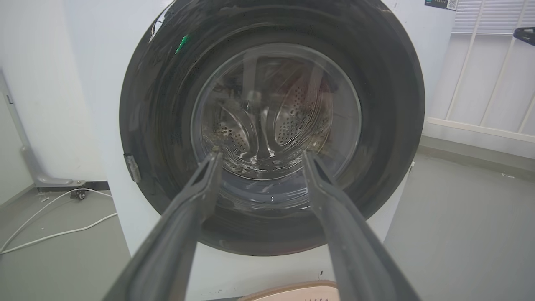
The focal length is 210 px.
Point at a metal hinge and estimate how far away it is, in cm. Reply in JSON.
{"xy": [133, 167], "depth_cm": 31.7}
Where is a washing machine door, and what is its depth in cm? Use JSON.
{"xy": [388, 125], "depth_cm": 35.3}
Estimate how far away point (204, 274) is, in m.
0.49
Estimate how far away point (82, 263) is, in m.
0.66
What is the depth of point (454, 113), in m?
1.40
